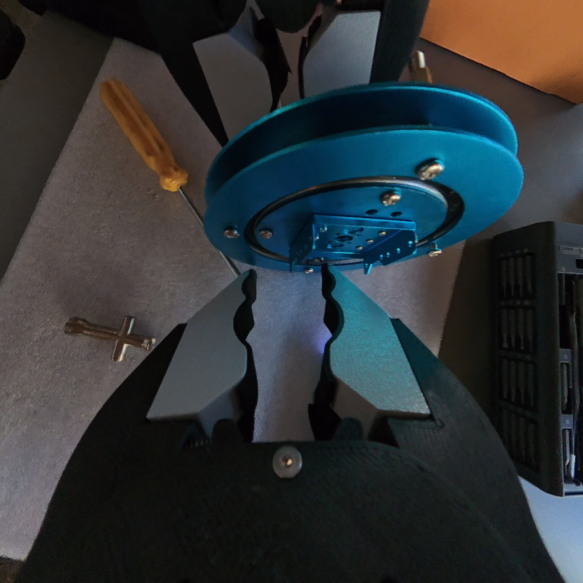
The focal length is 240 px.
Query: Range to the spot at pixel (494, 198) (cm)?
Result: 7.9 cm
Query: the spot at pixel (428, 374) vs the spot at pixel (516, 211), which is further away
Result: The spot at pixel (516, 211)
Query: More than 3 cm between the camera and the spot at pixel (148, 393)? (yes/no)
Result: Yes
